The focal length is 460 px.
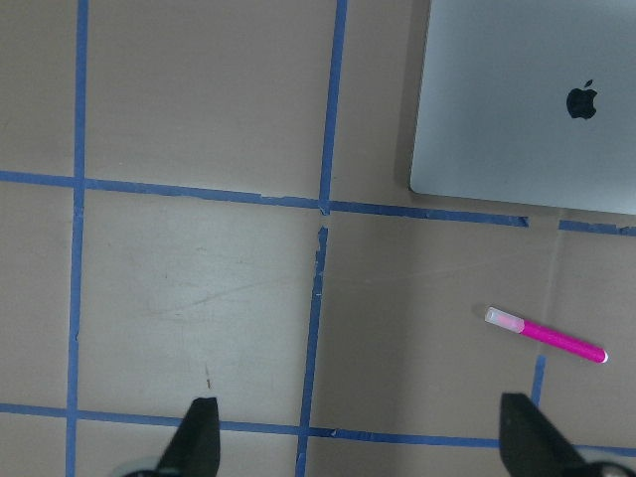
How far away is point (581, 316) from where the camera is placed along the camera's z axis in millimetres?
474

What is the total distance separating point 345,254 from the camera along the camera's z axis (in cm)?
45.7

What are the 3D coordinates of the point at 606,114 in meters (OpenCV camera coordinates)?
(0.274, -0.118, 0.441)

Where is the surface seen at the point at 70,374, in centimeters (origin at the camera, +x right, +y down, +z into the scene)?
(-25.6, 13.8, 46.5)

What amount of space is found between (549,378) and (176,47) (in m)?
0.498

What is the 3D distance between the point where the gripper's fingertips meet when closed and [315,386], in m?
0.328

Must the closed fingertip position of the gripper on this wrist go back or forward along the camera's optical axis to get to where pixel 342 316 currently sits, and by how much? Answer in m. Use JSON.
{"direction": "forward", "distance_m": 0.305}

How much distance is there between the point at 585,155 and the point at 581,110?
1.69 inches

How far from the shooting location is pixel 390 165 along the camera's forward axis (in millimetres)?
446

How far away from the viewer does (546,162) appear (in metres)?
0.444

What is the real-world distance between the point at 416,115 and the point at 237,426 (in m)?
0.362

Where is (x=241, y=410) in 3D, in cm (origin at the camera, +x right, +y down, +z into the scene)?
(-8.3, 17.9, 47.5)

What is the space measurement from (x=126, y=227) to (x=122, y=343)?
4.65 inches

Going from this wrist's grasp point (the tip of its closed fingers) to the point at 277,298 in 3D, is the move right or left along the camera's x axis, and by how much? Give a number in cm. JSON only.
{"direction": "left", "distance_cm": 5.7}

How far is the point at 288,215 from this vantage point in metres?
0.450

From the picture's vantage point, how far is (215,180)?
17.46 inches

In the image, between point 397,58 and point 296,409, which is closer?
point 397,58

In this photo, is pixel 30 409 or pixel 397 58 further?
pixel 30 409

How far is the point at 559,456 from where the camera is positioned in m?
0.110

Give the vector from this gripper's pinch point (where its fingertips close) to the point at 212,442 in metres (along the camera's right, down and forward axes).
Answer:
(-0.045, 0.003, -0.024)

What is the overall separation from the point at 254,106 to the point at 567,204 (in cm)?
31.9

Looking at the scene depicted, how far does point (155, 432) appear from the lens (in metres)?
0.475

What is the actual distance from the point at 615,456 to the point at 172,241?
52.2 centimetres

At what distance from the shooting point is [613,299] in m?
0.473
